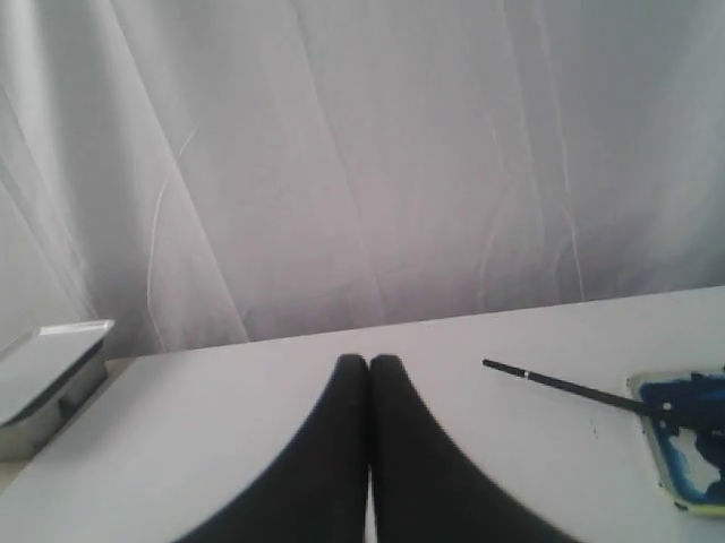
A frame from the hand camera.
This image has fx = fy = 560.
Give me the depth of the spot at <229, 278>. Answer in inches. Round it. Digits only.
39
Estimate depth: the spot at <500, 355>. Answer in inches. Round it. Digits only.
30
Is the spot at <696, 490> nearer to the camera than the spot at <182, 508>, or the other way round?
spot at <696, 490>
Depth estimate for the spot at <169, 332>, please. Answer in inches. Round it. Digits only.
41
Depth of the spot at <109, 351> from the viewer in inches? Round it. Digits only.
43
